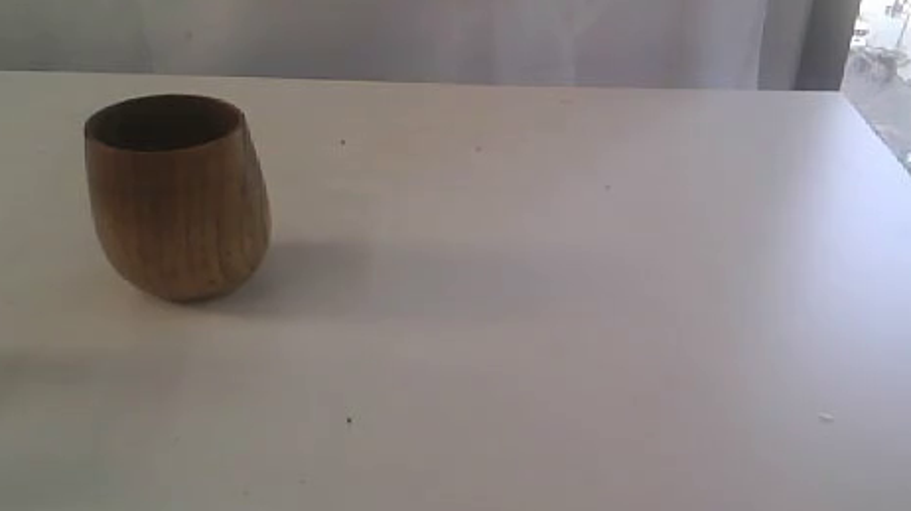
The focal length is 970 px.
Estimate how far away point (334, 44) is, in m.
0.731
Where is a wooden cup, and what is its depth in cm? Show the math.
Position in the image: (180, 198)
Opposite edges: (165, 95), (191, 302)
Size in the image = sqrt((191 - 165)^2 + (302 - 95)^2) = 209 px
Physical size ≈ 9.8 cm
Depth = focal length * physical size / size in the image = 970 * 9.8 / 209 = 45.5 cm
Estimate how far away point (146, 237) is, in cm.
42.4
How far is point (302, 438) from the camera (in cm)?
38.7
